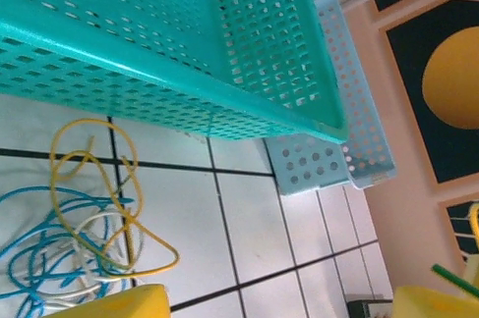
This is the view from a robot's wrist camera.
Does the light blue basket located at <309, 163> need to move down or up in the image so that it reaches the teal basket located at <182, 27>? Answer: up
Compared with the light blue basket located at <309, 163>, is the teal basket located at <182, 27> further right or left in the photo? Answer: left
Moving forward 0.4 m, would the gripper's fingertips go farther than the teal basket located at <182, 27>? Answer: yep
